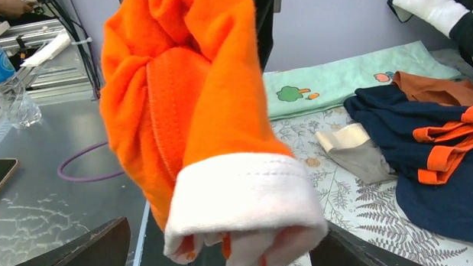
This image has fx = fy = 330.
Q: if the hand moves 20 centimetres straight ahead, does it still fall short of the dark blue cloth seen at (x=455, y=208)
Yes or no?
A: No
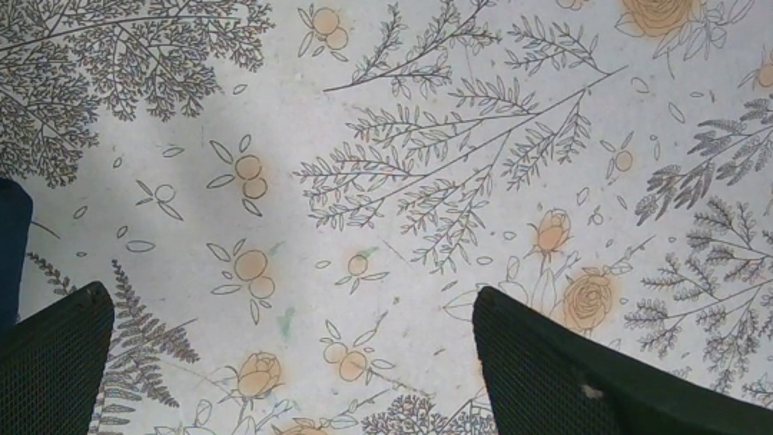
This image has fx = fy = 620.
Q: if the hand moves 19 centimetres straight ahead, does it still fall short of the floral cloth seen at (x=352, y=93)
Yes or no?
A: No
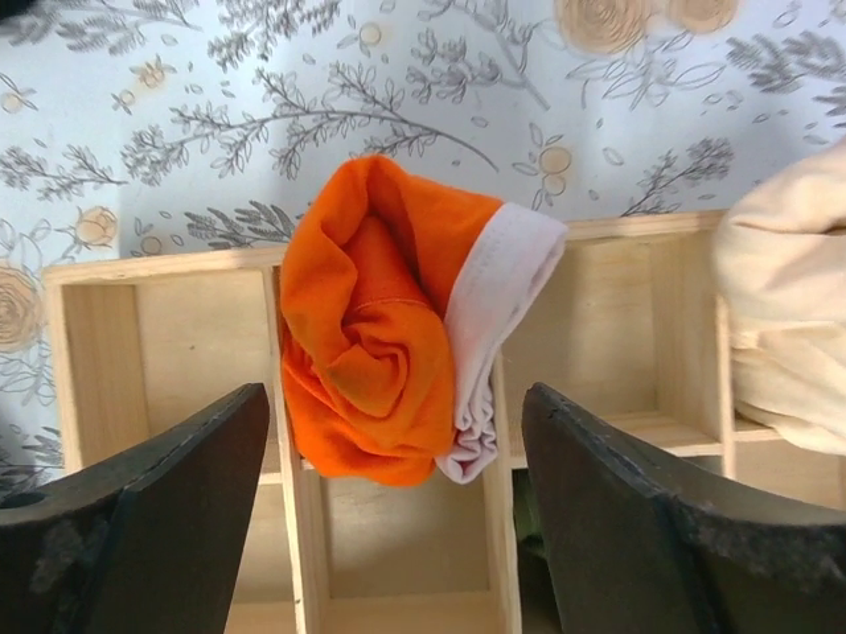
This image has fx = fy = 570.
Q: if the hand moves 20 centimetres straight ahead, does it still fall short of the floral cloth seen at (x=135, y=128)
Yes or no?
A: No
